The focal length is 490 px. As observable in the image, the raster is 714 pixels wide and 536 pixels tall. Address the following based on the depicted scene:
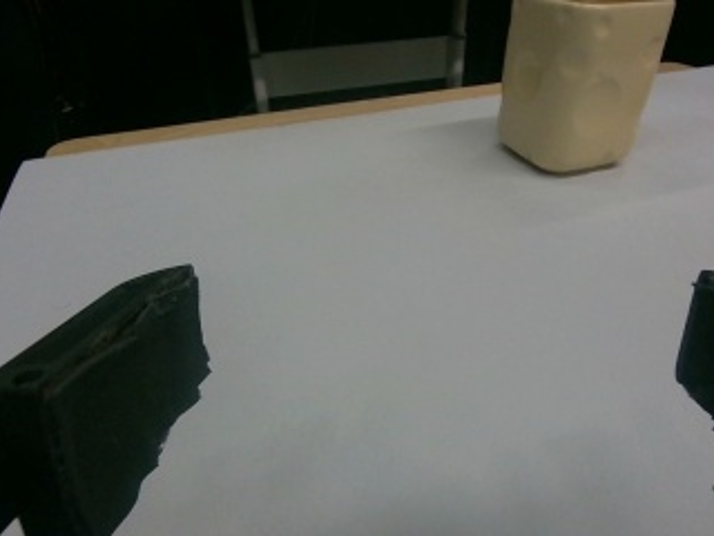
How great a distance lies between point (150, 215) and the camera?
31.5 cm

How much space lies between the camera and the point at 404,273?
256mm

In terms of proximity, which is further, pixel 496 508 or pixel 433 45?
pixel 433 45

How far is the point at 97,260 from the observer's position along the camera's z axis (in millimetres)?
278

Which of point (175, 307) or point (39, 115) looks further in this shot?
point (39, 115)

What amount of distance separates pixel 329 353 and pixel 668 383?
0.14m

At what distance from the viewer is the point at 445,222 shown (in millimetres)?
296

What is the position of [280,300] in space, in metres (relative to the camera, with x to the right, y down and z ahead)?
(-0.037, 0.016, 0.243)

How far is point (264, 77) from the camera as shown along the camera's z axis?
65.94 inches

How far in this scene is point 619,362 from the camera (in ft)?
0.65

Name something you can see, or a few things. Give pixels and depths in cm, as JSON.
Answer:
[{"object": "beige cup", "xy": [583, 77], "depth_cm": 29.3}]

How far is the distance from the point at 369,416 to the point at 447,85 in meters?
1.92

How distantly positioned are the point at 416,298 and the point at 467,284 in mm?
29

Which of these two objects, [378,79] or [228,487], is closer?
[228,487]

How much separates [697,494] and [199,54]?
1748 millimetres

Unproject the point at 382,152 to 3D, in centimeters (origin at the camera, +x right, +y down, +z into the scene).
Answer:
(2.1, -9.1, 38.4)

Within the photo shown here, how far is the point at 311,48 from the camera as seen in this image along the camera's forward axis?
1.71 m

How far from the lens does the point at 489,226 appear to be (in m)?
0.29
